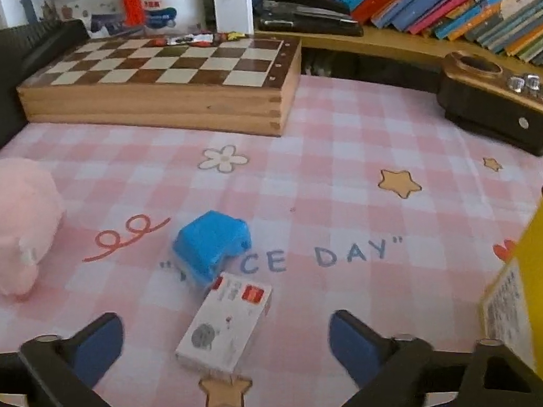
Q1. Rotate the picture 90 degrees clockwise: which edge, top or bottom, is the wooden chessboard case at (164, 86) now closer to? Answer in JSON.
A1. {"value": "top"}

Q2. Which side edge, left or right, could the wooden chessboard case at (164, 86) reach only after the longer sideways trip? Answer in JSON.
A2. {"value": "right"}

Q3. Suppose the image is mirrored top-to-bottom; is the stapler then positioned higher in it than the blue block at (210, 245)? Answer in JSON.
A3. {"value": "no"}

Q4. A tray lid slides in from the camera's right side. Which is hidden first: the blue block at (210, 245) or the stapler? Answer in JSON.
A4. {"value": "the stapler"}

